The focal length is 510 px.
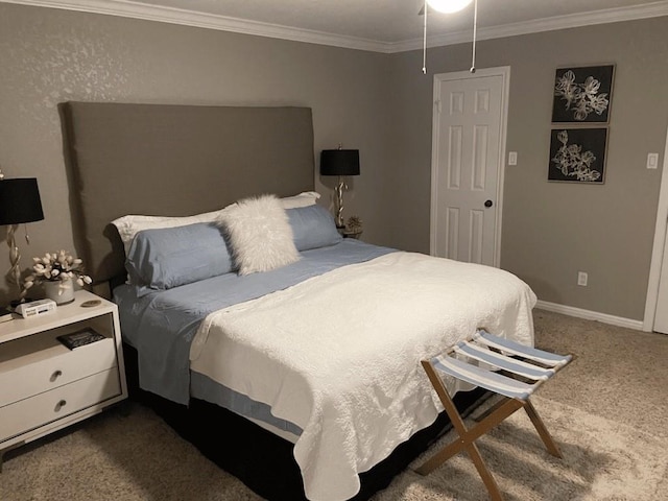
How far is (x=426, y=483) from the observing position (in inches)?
87.4

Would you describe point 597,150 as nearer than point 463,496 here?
No

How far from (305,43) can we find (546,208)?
2.34 metres

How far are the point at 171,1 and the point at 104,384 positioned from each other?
87.1 inches

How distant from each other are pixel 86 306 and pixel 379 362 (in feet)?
5.39

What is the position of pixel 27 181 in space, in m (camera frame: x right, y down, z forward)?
(-1.51, -0.34, 2.52)

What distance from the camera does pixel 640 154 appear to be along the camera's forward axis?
11.8 feet

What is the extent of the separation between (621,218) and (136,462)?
11.7ft

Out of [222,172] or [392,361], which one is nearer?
[392,361]

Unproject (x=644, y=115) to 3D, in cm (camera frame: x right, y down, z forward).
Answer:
(216, -94, 355)

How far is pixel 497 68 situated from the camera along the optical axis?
13.6 feet

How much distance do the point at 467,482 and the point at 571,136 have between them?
277 centimetres

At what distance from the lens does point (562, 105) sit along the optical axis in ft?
12.7

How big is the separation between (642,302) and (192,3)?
12.2 feet

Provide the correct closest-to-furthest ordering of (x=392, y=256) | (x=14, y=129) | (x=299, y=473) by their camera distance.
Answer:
1. (x=299, y=473)
2. (x=14, y=129)
3. (x=392, y=256)

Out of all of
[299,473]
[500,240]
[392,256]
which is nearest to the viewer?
[299,473]

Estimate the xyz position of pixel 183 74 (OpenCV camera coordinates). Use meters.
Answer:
(-1.00, -1.16, 3.38)

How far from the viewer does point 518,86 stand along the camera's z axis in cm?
408

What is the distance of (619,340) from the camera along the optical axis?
363cm

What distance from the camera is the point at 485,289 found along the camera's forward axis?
8.94 ft

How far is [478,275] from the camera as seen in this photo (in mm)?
2930

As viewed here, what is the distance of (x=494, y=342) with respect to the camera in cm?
244

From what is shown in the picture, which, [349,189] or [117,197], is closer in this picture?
[117,197]
